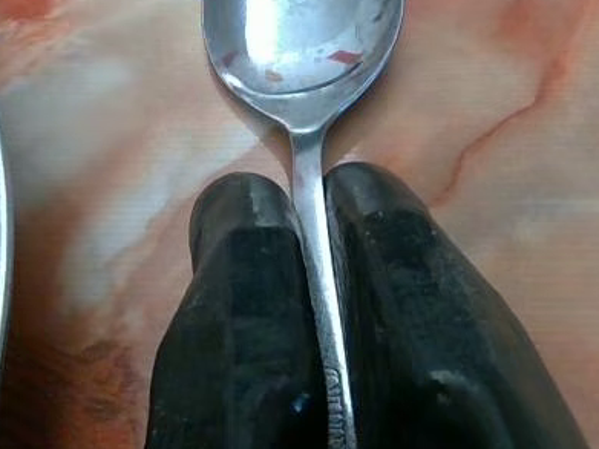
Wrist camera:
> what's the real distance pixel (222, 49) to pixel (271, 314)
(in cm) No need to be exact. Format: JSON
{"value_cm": 8}
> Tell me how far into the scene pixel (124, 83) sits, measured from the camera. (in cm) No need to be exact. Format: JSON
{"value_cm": 12}
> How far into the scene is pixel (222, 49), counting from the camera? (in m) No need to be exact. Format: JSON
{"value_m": 0.13}
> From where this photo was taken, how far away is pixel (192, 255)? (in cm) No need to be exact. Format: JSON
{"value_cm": 9}
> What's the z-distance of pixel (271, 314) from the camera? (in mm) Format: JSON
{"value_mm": 63}
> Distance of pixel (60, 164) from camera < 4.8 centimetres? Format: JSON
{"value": false}
